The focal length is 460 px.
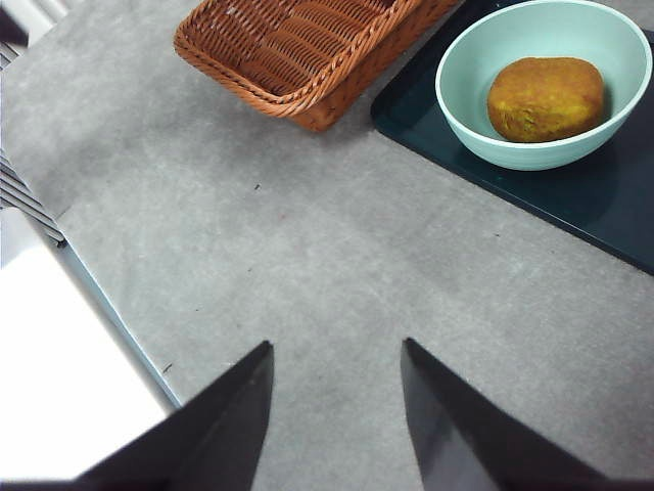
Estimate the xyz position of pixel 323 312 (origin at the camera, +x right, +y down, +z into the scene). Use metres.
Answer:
(-0.008, 0.047, 0.316)

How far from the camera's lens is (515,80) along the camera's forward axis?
296 mm

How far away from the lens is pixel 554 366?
0.257 meters

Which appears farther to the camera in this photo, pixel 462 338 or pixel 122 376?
pixel 122 376

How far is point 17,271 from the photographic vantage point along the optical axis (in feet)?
1.437

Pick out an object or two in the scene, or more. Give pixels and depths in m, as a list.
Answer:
- worktop (308,266): 0.337 m
- bowl (480,114): 0.328 m

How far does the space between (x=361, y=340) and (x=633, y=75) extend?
0.226 m

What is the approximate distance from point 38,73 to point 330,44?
0.420m

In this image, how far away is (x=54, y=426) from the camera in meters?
0.345

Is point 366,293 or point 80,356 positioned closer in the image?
point 366,293

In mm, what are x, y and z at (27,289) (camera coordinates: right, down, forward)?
(-281, 42, 422)

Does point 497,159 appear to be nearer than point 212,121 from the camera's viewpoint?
Yes

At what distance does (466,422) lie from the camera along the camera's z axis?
8.0cm

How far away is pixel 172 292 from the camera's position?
1.203 ft

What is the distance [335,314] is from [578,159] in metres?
0.180

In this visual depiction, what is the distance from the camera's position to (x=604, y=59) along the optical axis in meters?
0.293

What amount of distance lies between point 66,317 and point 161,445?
37.5cm

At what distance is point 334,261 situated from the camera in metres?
0.331
